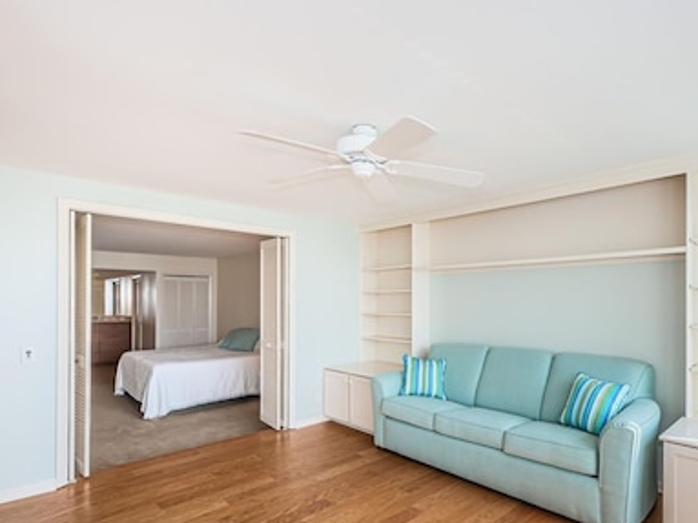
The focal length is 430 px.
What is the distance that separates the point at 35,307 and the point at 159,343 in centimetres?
565

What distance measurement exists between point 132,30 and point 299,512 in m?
2.70

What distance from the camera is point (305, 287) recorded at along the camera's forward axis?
4755mm

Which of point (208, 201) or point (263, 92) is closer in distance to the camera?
point (263, 92)

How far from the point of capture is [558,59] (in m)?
1.68

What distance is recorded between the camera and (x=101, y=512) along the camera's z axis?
282 centimetres

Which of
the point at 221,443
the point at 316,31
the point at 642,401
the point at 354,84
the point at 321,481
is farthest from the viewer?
the point at 221,443

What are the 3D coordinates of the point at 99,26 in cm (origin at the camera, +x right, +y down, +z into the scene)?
(-84, -79, 166)

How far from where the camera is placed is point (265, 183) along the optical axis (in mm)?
3521

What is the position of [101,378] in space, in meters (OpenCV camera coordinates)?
(-4.36, 2.15, 7.99)

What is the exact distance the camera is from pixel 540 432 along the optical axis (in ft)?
8.76

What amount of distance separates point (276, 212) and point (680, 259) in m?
3.55

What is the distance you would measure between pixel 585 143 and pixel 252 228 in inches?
120

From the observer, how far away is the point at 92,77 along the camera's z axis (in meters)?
2.03

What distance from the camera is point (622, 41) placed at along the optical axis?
154 centimetres

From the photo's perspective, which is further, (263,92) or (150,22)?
(263,92)

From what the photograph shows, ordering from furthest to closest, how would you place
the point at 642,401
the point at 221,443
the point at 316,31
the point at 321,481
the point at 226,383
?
the point at 226,383 → the point at 221,443 → the point at 321,481 → the point at 642,401 → the point at 316,31

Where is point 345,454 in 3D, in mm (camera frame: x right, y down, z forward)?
(-12, 1765, 3747)

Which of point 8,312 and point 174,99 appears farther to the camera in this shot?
point 8,312

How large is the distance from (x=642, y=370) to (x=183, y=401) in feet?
16.5

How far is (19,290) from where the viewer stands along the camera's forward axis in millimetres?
3263

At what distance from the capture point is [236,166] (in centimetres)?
314

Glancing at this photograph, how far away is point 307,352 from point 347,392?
625mm
